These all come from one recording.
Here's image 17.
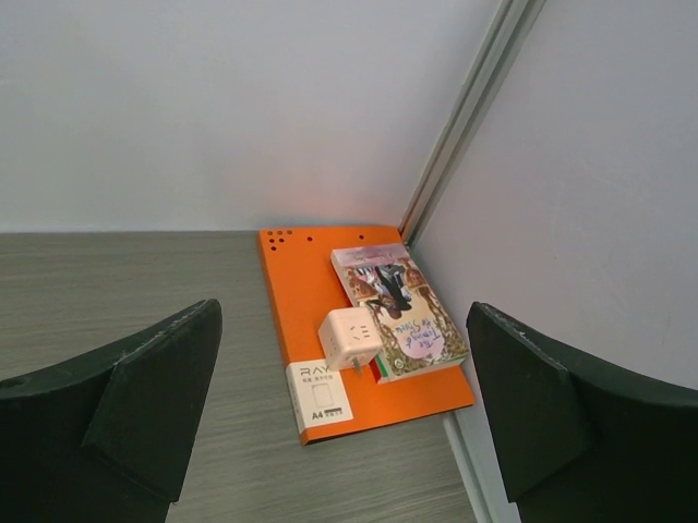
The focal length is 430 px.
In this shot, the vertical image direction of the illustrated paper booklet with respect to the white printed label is up.
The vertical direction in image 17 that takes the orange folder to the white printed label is down.
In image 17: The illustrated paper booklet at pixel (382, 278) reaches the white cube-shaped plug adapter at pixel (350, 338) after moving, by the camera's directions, 2 in left, 3 in down and 4 in back.
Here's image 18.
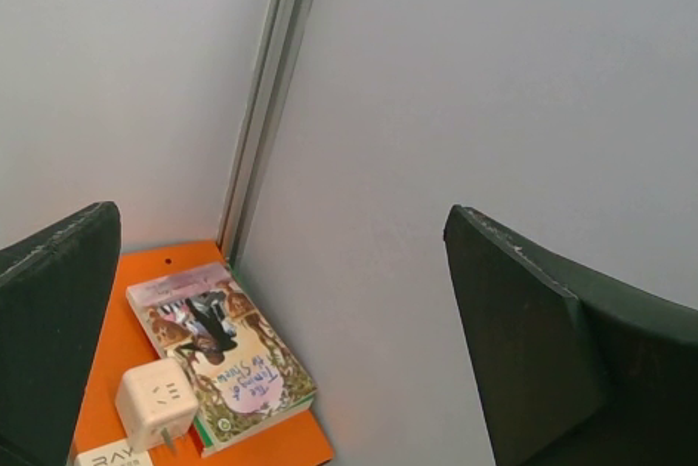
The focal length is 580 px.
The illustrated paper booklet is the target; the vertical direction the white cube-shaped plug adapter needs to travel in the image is up.
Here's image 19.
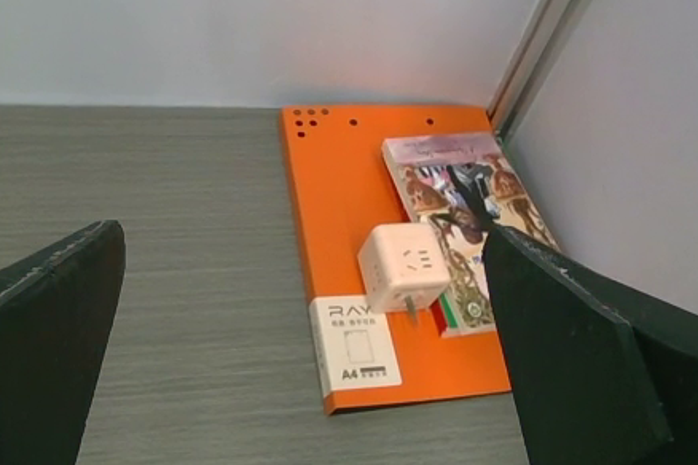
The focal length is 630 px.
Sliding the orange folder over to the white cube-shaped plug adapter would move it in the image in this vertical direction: down.
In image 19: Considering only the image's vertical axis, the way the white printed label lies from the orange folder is down.
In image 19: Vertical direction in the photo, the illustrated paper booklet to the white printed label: down.
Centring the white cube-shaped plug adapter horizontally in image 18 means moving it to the right.
